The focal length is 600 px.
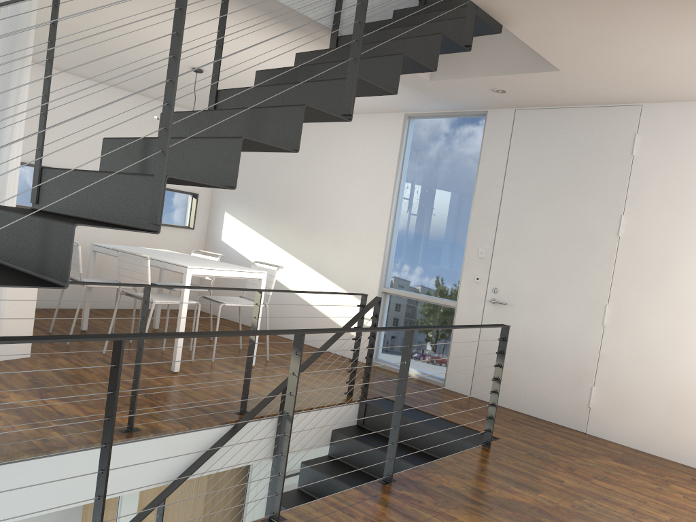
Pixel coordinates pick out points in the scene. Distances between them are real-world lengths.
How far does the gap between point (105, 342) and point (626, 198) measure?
371 cm

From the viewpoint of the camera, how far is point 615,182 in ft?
13.1

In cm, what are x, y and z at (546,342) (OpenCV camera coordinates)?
(140, 47, 424)

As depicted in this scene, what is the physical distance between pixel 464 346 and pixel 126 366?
2.47 m

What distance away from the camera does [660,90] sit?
358 cm

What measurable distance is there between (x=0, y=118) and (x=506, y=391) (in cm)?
358

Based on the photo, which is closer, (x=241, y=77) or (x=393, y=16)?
(x=393, y=16)

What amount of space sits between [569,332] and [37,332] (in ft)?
13.0

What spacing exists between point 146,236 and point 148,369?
267 cm

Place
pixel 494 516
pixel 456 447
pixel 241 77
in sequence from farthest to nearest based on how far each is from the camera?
pixel 241 77, pixel 456 447, pixel 494 516

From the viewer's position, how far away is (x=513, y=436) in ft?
12.2

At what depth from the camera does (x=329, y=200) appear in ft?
18.6

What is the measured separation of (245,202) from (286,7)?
11.5 ft

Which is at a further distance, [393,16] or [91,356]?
[91,356]

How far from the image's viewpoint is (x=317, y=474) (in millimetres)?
3616

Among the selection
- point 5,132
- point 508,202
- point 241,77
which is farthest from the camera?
point 241,77

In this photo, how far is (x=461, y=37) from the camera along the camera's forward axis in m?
2.81

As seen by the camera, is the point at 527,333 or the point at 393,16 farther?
the point at 527,333

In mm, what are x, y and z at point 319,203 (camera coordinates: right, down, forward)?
(-277, -701, 5771)

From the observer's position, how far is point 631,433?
152 inches

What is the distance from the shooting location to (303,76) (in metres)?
2.79

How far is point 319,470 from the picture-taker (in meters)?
3.62

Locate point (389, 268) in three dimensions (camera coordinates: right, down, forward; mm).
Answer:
(359, -75, 5264)
